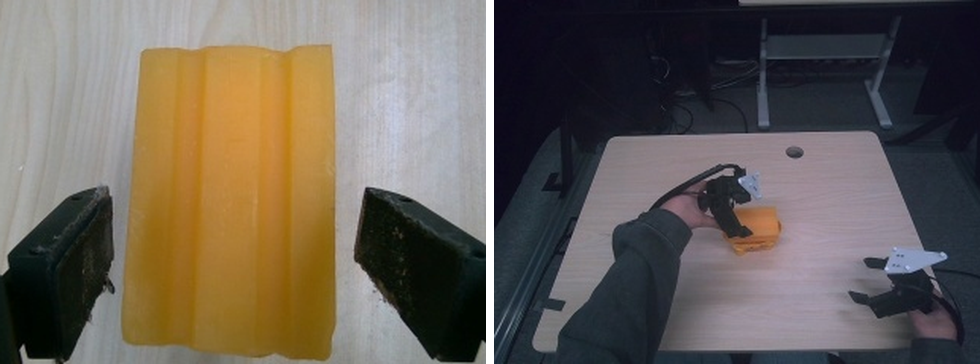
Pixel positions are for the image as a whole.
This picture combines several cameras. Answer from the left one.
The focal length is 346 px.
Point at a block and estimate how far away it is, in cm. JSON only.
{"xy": [229, 210], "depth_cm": 11.5}
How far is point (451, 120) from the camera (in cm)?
19.5
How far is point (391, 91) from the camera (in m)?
0.201
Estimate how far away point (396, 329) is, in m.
0.184
